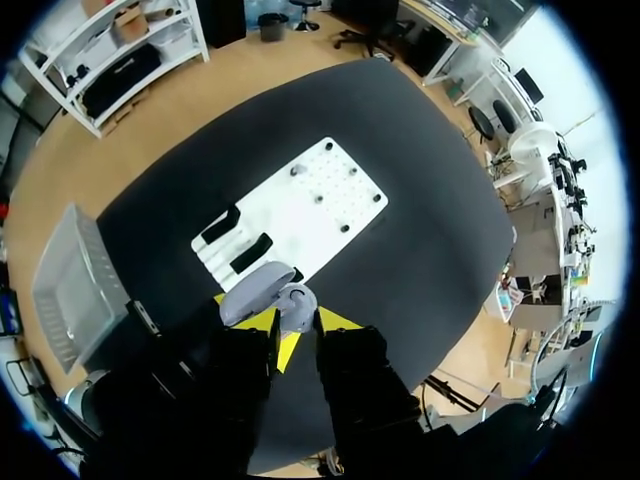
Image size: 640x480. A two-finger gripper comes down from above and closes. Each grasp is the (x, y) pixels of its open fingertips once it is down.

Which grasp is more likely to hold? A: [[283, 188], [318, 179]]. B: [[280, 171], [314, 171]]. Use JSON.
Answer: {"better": "B", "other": "slips"}

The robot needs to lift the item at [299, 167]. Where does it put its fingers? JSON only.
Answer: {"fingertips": [[281, 169], [313, 178]]}

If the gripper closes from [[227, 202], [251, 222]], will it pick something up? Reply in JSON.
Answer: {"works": true}

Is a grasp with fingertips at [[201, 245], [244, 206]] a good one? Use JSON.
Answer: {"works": true}

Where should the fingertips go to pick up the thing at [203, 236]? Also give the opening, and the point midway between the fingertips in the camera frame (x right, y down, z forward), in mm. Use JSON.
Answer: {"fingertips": [[215, 217], [232, 238]], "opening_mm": 42, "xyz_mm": [-120, -8, 297]}

